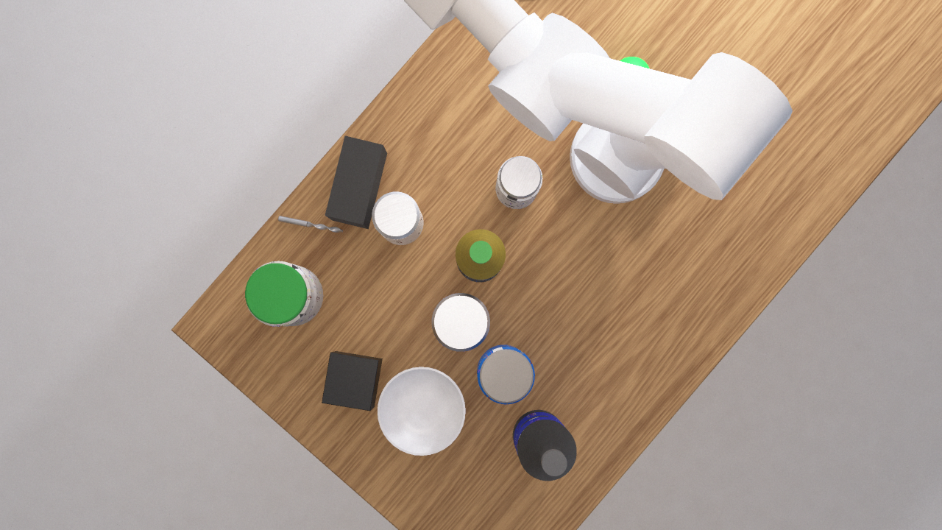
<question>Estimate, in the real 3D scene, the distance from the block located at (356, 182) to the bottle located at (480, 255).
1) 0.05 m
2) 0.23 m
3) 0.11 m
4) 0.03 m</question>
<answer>2</answer>
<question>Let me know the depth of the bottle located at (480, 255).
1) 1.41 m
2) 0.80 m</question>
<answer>1</answer>
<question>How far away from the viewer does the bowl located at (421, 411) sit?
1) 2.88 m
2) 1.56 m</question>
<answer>2</answer>
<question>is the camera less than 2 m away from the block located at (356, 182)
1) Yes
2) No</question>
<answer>1</answer>
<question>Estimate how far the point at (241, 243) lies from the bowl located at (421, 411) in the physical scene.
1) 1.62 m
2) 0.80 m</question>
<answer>2</answer>
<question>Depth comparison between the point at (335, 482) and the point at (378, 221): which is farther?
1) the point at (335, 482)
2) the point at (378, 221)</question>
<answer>1</answer>
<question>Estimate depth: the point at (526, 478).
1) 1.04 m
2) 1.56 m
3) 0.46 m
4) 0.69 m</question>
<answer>2</answer>
